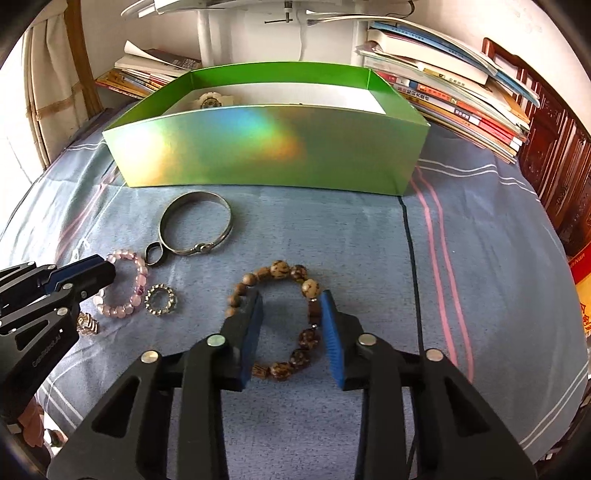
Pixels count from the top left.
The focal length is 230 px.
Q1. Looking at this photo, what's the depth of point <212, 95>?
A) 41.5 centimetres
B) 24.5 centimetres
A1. B) 24.5 centimetres

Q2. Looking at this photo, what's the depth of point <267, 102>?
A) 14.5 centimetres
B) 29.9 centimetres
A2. B) 29.9 centimetres

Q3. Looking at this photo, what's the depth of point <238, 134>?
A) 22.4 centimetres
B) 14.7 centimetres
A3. B) 14.7 centimetres

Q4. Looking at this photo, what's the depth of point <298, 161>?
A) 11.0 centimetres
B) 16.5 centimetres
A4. B) 16.5 centimetres

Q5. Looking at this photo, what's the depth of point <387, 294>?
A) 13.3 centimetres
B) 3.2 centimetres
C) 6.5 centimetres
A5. A) 13.3 centimetres

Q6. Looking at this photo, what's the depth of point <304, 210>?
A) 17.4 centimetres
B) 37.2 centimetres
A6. A) 17.4 centimetres

